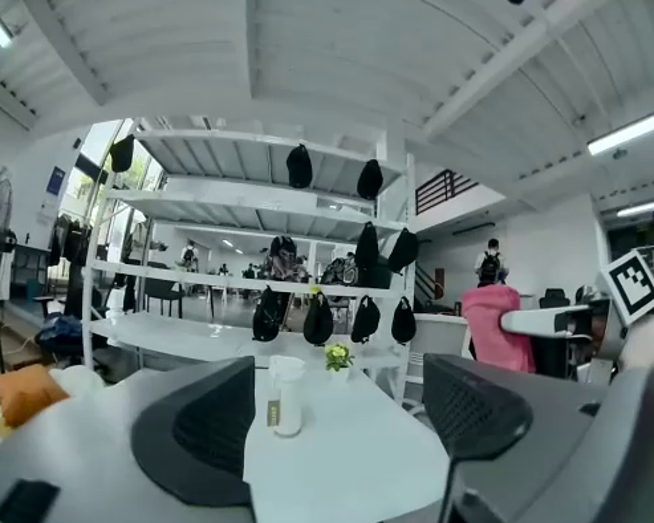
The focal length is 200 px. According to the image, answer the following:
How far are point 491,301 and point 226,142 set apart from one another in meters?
1.458

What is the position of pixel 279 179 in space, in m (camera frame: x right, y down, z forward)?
(-0.400, -0.675, 1.579)

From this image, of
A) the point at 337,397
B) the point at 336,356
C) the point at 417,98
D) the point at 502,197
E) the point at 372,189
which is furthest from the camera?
the point at 502,197

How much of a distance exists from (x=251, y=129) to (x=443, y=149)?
3.159 metres

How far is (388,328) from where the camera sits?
1.470m

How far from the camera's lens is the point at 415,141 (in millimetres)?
1949

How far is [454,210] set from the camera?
3980 mm

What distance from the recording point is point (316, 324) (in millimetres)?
945

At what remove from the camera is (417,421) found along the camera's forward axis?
0.445 meters

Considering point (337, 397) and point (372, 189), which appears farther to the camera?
point (372, 189)

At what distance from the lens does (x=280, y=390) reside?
15.48 inches

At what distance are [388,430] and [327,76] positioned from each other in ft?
7.934

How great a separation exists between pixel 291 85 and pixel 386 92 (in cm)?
94.0

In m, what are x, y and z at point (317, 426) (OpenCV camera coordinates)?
(-0.030, 0.435, 0.439)

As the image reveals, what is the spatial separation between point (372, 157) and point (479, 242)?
4.350m

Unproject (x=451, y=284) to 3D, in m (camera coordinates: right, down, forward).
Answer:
(3.247, 0.609, 4.653)

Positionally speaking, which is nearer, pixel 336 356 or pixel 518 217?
pixel 336 356

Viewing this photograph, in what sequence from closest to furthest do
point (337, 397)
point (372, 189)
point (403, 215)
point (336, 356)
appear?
point (337, 397) → point (336, 356) → point (372, 189) → point (403, 215)

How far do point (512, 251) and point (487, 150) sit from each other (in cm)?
241.5

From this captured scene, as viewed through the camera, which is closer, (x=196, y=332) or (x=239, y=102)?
(x=196, y=332)

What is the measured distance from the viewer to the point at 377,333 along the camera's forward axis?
5.061 ft

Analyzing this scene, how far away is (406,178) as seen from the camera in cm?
126.9

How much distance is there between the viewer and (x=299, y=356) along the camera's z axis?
102.6cm
